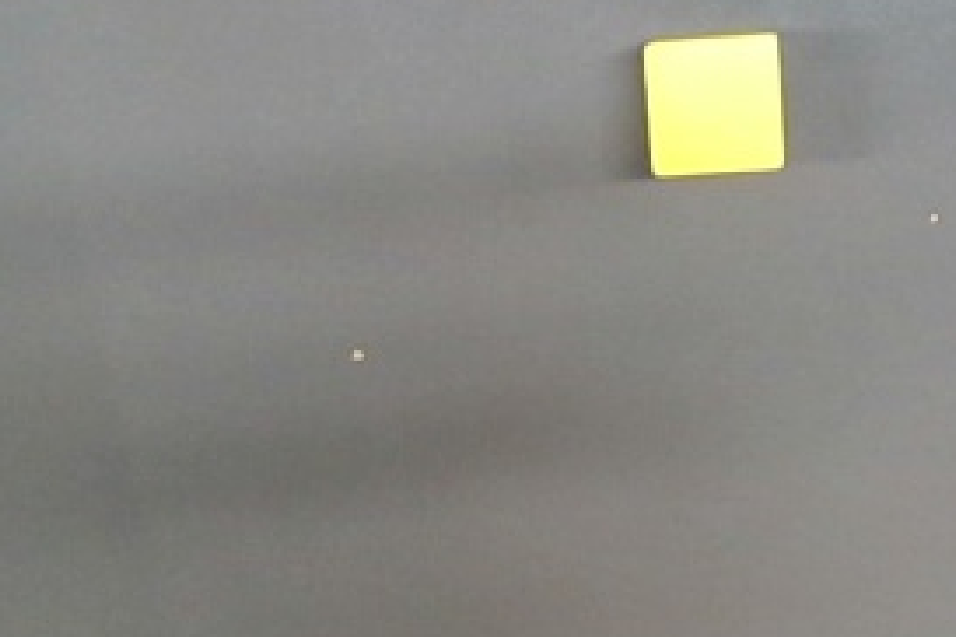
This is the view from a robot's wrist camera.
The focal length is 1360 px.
Operator: What gripper opening do I need for the small bright yellow block in millimeters? Number only.
Robot: 49
